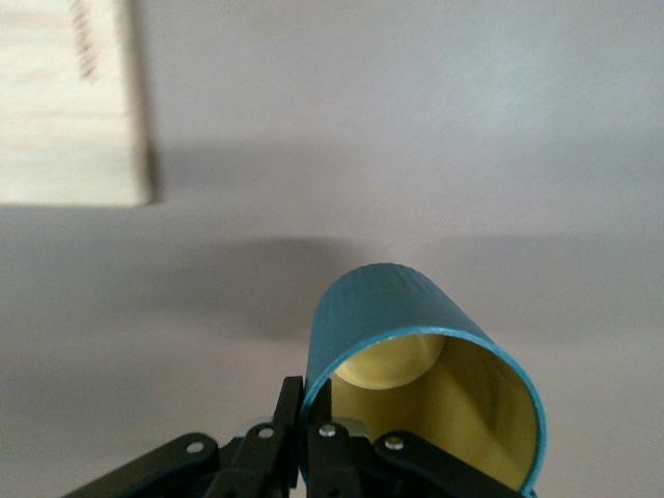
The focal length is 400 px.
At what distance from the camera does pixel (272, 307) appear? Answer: 32.7 cm
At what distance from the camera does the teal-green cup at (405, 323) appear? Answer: 12.9 cm
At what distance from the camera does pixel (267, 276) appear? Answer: 32.0 cm
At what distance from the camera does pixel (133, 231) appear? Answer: 31.1 cm
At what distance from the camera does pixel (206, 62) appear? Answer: 27.4 cm
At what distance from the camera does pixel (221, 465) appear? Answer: 10.8 cm
